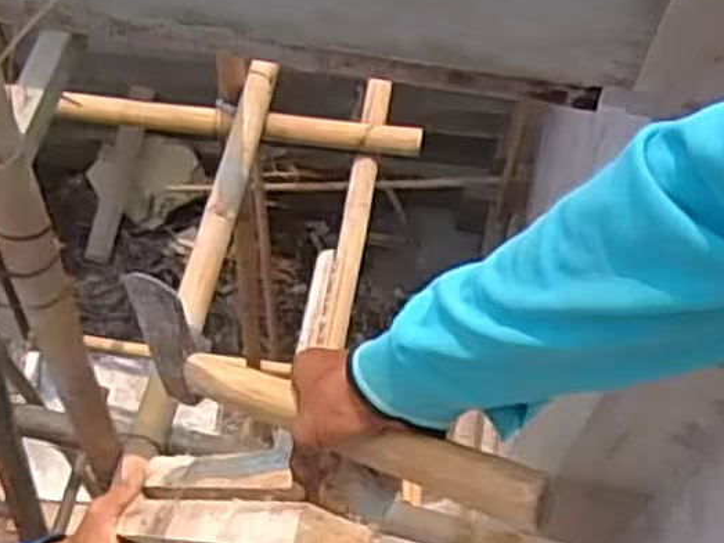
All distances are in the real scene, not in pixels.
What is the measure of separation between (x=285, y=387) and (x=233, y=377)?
44mm

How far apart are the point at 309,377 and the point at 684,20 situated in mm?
561

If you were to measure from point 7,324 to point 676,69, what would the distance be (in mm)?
838

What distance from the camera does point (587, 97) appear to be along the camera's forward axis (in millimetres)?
1050

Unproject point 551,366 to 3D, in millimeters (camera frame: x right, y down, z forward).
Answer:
(96, 48, 474)

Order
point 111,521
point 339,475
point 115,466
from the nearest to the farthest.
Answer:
point 339,475 < point 111,521 < point 115,466

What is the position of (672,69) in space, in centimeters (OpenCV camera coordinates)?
(32.6, -21.2, 98.6)

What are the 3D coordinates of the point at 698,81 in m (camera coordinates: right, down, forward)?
(0.357, -0.202, 0.998)

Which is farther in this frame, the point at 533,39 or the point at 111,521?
the point at 533,39

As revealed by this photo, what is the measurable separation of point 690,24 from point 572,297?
597 millimetres

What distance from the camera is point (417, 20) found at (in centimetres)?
99.4

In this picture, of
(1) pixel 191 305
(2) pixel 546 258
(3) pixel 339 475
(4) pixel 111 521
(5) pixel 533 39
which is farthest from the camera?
(1) pixel 191 305

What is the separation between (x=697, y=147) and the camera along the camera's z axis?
372mm

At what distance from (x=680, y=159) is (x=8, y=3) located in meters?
0.96

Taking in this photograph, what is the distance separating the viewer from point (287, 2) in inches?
39.58

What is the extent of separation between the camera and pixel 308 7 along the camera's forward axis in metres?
1.01

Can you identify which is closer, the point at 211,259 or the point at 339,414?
the point at 339,414

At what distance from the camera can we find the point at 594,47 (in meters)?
0.97

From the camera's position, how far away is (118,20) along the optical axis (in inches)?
42.66

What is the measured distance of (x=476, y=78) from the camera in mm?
1055

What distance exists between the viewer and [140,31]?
1.09 m

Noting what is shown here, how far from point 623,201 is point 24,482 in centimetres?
154.0

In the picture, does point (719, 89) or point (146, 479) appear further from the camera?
point (719, 89)
